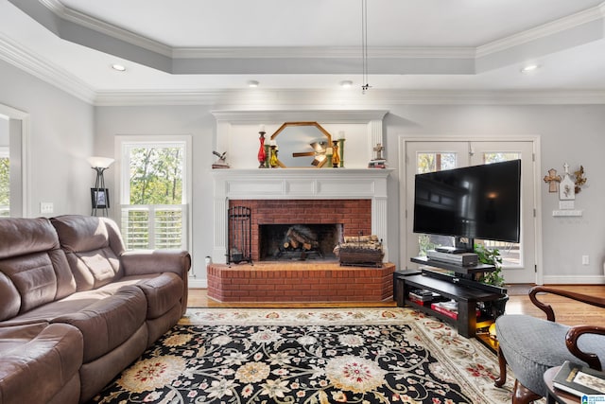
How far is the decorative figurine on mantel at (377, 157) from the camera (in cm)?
364.8
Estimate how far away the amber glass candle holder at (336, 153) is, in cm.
371.5
